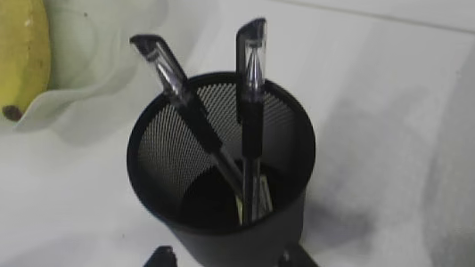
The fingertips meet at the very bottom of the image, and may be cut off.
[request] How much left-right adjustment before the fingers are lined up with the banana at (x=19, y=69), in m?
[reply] Roughly 0.136 meters to the left.
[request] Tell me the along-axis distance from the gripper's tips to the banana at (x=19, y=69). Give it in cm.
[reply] Around 20.6 centimeters forward.
